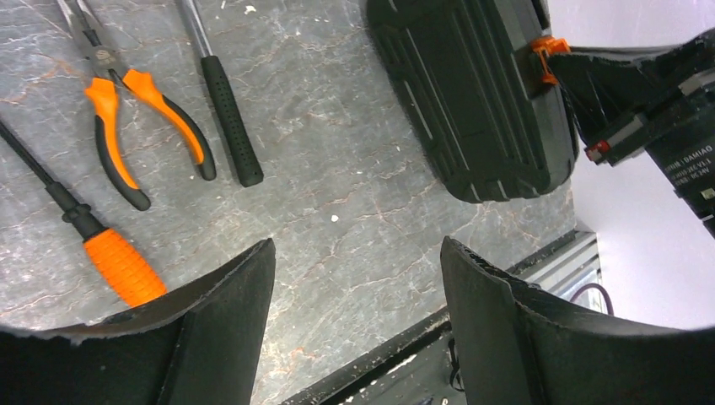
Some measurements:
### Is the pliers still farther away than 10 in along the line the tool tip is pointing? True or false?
False.

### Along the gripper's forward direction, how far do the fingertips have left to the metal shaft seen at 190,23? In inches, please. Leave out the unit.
8.4

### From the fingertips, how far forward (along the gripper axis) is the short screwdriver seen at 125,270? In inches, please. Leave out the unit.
1.7

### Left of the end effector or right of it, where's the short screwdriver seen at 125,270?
left

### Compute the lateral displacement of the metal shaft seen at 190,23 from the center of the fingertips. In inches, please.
5.3 to the left

